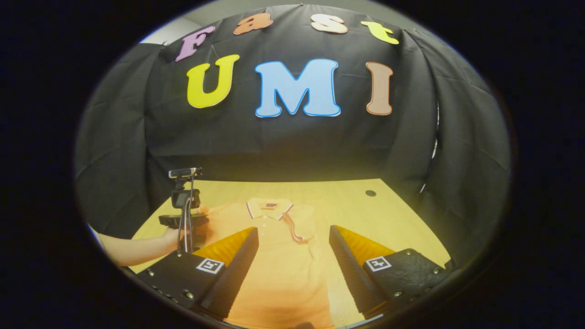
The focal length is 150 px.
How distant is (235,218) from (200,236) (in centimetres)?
15.5

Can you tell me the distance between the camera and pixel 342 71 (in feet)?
1.473

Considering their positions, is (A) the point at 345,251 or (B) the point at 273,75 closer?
(A) the point at 345,251

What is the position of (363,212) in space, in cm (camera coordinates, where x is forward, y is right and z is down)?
(49.1, 27.2, 19.1)

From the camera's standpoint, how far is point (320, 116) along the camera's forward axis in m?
0.559

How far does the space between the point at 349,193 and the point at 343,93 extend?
19.64 inches

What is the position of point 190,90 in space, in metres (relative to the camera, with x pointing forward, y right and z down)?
(0.477, -0.509, -0.443)

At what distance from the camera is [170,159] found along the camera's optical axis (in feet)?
2.124

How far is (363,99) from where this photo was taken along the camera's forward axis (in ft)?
1.649

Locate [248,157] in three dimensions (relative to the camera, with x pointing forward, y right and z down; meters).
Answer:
(0.664, -0.211, -0.059)

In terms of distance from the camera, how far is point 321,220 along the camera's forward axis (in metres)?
0.472

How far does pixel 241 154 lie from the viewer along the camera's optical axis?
0.654 meters

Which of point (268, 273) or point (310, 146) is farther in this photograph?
point (310, 146)

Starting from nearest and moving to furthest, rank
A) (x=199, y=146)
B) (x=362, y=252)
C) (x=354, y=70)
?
(x=362, y=252) → (x=354, y=70) → (x=199, y=146)

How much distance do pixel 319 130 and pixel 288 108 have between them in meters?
0.169

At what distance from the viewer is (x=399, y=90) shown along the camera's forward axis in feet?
1.480

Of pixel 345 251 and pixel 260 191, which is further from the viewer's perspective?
pixel 260 191

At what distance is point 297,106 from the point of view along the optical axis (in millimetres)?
539

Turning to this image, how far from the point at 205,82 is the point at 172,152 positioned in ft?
1.574

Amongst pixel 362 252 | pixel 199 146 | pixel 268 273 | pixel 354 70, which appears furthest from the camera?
pixel 199 146

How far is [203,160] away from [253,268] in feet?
2.084

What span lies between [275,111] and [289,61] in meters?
0.272

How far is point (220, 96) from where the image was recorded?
0.510 metres
